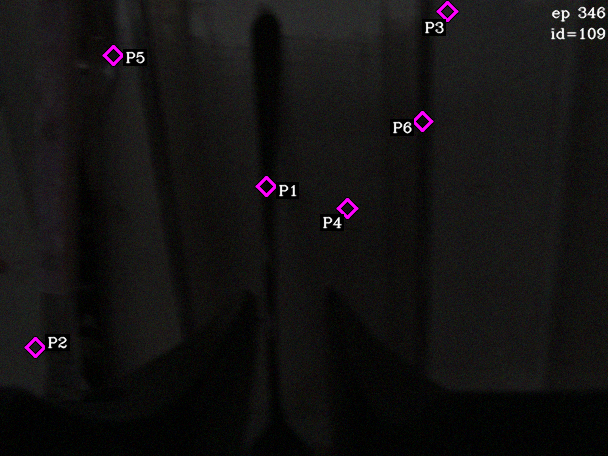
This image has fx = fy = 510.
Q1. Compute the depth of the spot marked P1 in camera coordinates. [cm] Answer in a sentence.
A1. From where the picture was taken, the spot marked P1 is about 21.7 cm away.

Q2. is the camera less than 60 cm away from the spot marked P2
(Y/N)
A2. Y

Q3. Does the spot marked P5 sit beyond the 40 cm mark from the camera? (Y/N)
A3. N

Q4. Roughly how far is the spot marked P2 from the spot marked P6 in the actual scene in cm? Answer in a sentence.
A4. The spot marked P2 and the spot marked P6 sit about 20.4 cm from each other.

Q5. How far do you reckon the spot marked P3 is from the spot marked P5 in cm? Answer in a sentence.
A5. The straight-line distance between the spot marked P3 and the spot marked P5 is 13.0 cm.

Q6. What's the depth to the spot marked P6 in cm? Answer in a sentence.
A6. The estimated depth of the spot marked P6 from the camera is 20.9 cm.

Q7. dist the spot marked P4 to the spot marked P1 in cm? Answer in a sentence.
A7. The distance from the spot marked P4 to the spot marked P1 is 3.6 cm.

